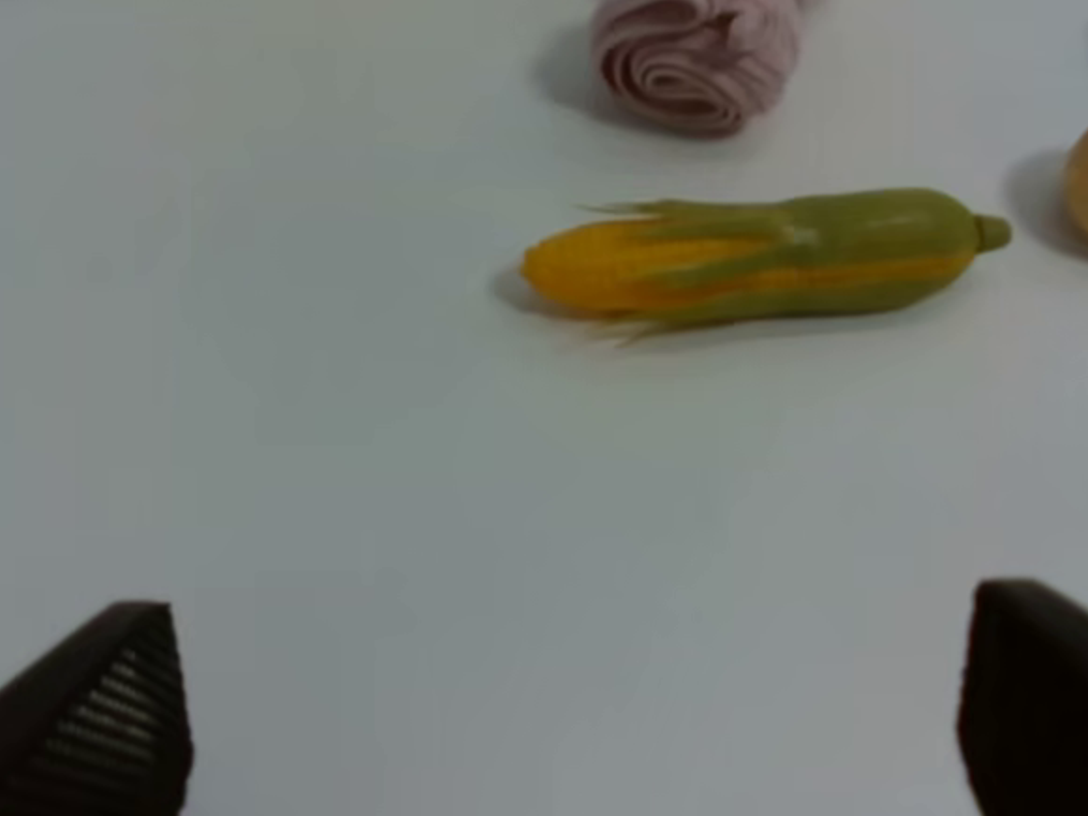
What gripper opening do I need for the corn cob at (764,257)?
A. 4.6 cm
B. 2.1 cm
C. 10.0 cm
A

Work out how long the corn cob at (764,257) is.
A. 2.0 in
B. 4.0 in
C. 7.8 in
C

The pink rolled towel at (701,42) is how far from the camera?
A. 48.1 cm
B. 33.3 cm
A

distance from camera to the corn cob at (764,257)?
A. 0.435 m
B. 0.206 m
A

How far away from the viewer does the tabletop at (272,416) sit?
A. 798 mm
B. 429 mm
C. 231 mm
B

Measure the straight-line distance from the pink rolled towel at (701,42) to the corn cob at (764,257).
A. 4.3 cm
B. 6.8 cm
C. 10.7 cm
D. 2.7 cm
C

